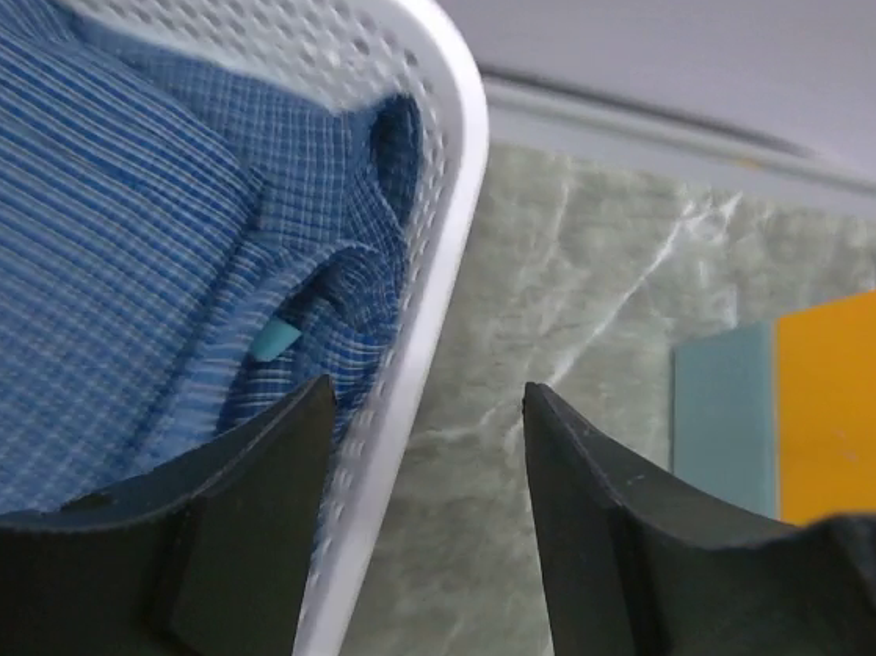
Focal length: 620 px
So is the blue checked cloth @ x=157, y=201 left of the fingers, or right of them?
Left, as far as I can tell.
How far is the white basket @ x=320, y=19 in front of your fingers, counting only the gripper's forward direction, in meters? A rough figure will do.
I'd say 0.18m.
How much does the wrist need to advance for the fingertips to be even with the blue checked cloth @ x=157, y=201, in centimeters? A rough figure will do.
About 10cm, forward only.
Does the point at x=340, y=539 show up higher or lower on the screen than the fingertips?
In the picture, the point at x=340, y=539 appears lower than the fingertips.
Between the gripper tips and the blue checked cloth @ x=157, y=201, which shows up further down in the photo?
In the photo, the gripper tips appear further down.
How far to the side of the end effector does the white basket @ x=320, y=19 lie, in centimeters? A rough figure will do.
Approximately 5cm left.
